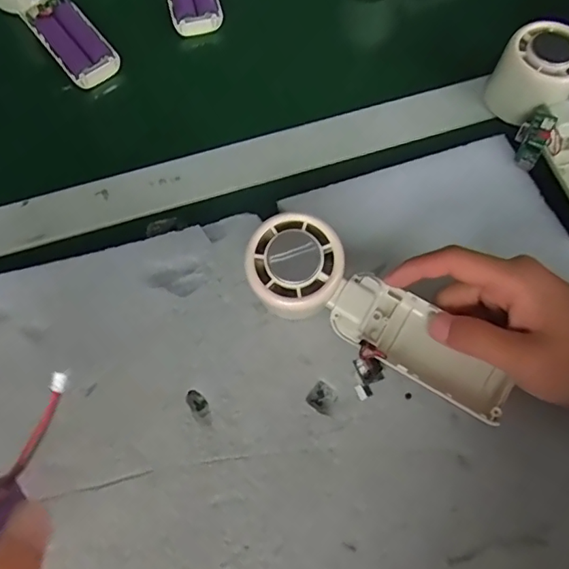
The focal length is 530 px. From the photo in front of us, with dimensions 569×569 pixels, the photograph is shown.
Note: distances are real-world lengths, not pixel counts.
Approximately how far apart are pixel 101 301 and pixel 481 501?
0.252 m

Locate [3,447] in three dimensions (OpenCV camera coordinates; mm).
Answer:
(-163, 94, 307)

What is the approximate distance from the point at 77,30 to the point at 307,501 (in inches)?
15.69

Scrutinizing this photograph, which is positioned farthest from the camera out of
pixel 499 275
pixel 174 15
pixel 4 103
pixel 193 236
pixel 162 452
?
pixel 4 103

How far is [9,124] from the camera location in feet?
1.902

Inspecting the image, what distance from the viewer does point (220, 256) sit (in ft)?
1.170

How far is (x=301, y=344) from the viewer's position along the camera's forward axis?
0.335m

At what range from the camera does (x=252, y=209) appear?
37.4 cm

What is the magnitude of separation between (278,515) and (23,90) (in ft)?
1.711

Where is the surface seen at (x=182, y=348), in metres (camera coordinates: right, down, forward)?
(-0.064, 0.040, 0.335)

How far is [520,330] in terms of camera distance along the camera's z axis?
0.289 meters

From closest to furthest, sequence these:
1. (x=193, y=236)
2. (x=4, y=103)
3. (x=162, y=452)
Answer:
(x=162, y=452), (x=193, y=236), (x=4, y=103)

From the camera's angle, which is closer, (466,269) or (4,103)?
(466,269)

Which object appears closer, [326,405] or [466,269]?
[466,269]

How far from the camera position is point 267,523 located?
30.0 cm

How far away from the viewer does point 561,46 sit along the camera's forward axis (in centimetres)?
37.4

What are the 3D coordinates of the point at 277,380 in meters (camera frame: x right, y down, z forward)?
(-0.005, 0.058, 0.329)

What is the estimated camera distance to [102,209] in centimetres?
37.9

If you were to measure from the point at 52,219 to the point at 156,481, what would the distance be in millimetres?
200

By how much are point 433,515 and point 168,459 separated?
150mm

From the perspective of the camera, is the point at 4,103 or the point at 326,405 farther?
the point at 4,103

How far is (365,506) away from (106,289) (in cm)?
20.3

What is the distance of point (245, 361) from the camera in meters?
0.332
